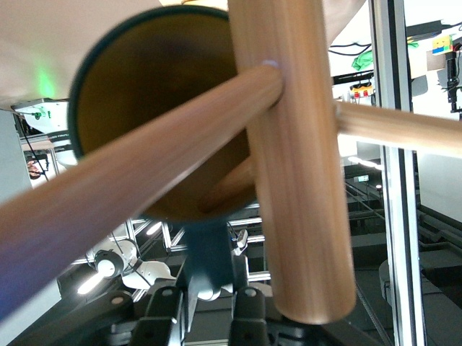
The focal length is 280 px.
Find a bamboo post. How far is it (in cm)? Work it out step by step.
Location: (292, 138)
Endpoints: (255, 164), (338, 154)
Span in pixels = √((338 - 255)² + (164 - 154)²) = 84 px
Actual span ≈ 2.1 cm
Distance from the camera = focal length · actual span / span in pixels = 280 · 2.1 / 84 = 7.0 cm
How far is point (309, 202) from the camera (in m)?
0.069
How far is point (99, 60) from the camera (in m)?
0.099
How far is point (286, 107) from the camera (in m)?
0.066
